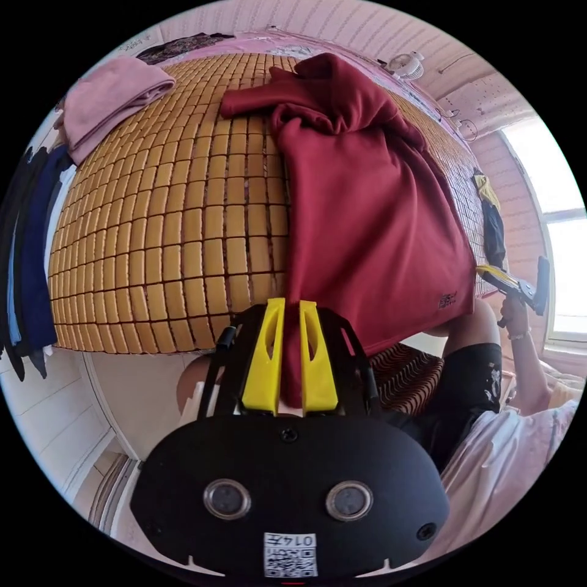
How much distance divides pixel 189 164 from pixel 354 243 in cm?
22.6

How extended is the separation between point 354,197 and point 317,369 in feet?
0.653

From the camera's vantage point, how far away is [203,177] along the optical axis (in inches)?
6.01

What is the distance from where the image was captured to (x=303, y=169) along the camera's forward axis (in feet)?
0.545

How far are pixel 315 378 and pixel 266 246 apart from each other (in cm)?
14.3

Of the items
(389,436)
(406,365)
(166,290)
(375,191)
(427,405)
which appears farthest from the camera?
(406,365)

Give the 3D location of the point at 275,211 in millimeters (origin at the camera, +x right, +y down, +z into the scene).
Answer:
(-24, -96, 176)

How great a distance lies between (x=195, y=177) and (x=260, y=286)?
6.04 inches

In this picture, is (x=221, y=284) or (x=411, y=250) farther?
(x=411, y=250)

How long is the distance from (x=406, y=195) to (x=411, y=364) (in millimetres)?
353

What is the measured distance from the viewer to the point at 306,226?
172 mm

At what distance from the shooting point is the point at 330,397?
0.062 metres

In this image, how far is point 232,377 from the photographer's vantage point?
0.067m

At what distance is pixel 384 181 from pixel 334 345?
24.3cm

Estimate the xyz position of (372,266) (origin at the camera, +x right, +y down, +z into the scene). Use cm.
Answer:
(9.3, -3.9, 19.7)

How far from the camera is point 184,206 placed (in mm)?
150

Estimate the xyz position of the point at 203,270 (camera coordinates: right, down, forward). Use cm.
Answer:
(-9.4, -2.9, 15.8)

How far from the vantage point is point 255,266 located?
171mm

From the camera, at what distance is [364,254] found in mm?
194

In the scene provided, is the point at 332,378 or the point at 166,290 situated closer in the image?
the point at 332,378

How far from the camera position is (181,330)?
157mm

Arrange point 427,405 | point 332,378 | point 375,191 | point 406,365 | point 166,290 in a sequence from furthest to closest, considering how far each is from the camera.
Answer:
point 406,365, point 427,405, point 375,191, point 166,290, point 332,378
